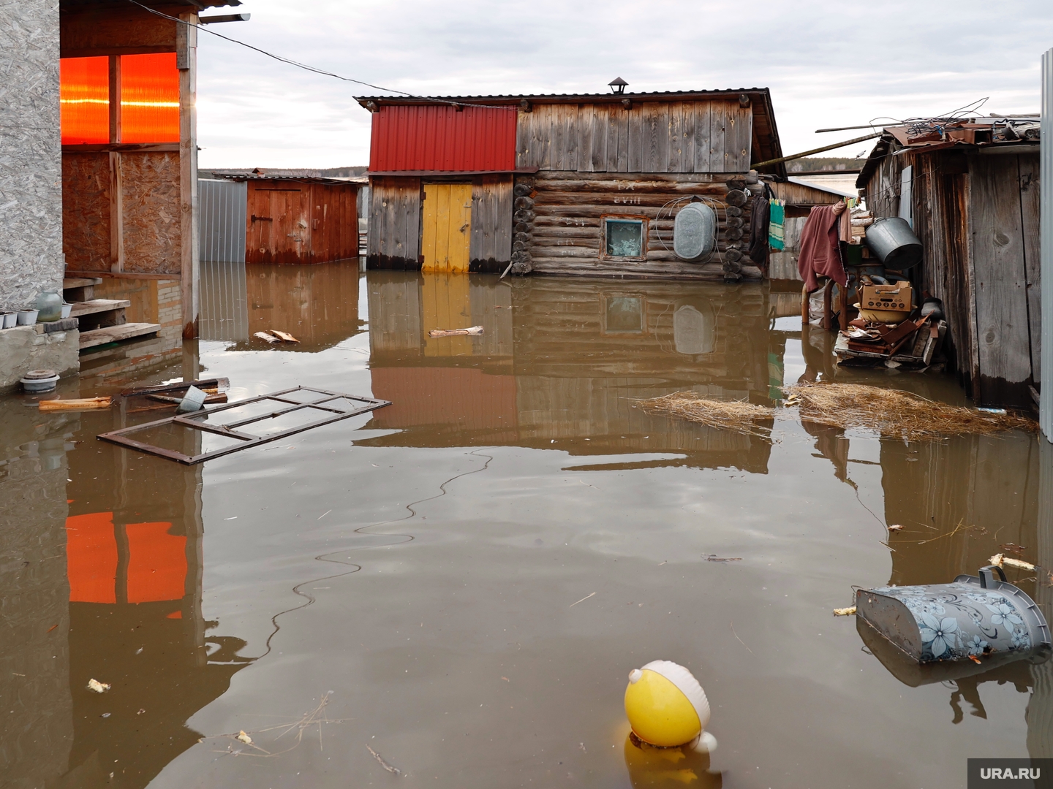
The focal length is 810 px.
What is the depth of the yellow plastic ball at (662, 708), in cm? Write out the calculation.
Endpoints: (667, 660), (667, 746)
True size ≈ 27.2 cm
Size in the image = 746 - 660 = 86 px
Depth = focal length · true size / size in the image = 810 · 27.2 / 86 = 256.2 cm
